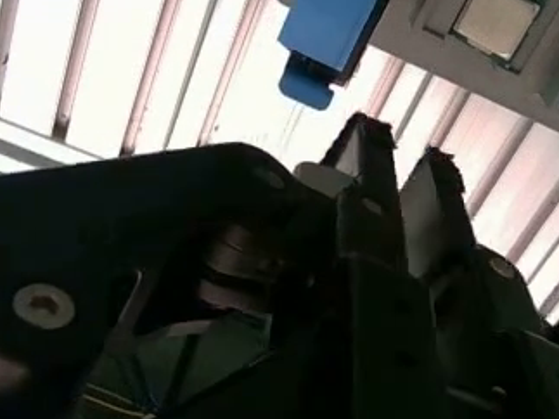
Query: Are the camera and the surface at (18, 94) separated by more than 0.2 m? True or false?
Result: true
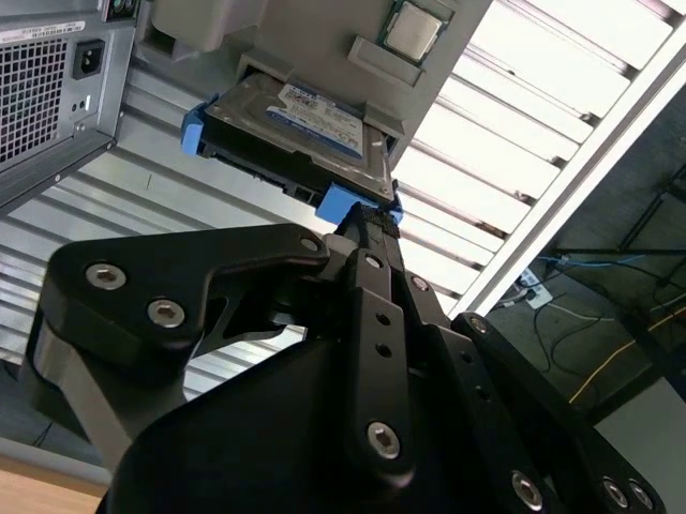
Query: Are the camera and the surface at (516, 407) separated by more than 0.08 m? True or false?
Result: true
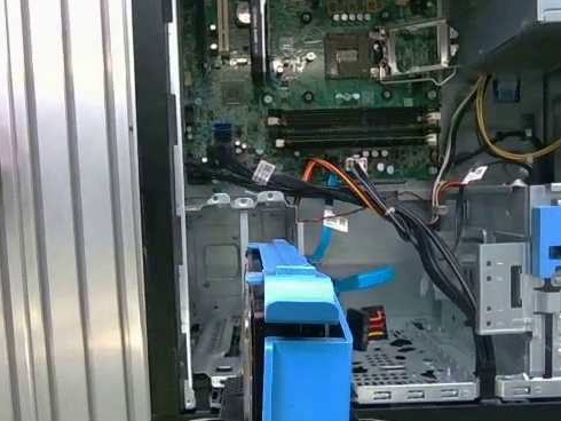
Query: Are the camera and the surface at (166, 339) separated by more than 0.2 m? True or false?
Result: true
